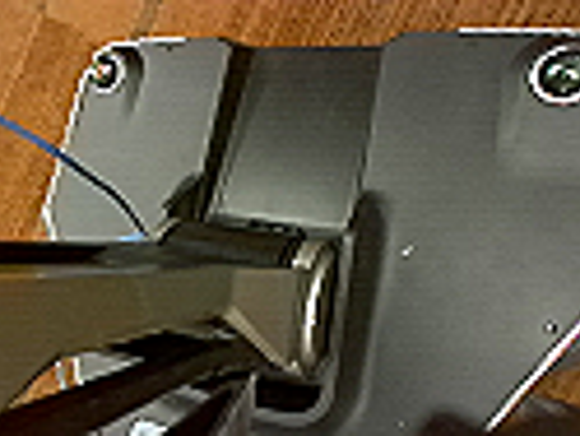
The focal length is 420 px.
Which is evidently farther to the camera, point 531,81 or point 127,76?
point 127,76

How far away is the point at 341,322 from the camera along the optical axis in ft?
1.282

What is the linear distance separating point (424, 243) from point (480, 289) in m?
0.064

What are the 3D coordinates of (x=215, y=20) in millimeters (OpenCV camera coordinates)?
(-144, -388, 838)

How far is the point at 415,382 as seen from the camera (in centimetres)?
36.7

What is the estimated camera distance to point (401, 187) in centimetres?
40.5

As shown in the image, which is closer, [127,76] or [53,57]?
[127,76]

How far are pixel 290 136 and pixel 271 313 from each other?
247 millimetres

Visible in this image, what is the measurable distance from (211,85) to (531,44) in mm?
349

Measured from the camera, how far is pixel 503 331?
0.354 metres

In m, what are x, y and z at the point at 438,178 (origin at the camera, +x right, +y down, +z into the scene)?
(0.144, -0.038, 0.395)

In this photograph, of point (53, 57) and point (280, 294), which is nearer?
point (280, 294)

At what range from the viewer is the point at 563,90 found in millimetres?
369

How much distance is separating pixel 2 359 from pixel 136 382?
0.224 ft

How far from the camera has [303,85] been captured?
0.489m

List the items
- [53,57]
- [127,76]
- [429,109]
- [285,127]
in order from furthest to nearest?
[53,57] > [127,76] > [285,127] > [429,109]

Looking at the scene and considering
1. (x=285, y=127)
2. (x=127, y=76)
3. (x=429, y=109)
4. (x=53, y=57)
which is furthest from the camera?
(x=53, y=57)

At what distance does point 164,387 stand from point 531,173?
0.348m

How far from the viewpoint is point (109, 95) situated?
1.832ft

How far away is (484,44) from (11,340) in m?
0.436

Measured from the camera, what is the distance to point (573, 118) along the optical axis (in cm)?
36.4

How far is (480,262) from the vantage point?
0.370 metres

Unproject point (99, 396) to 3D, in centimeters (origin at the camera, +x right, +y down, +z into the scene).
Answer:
(-8.1, 7.7, 18.7)
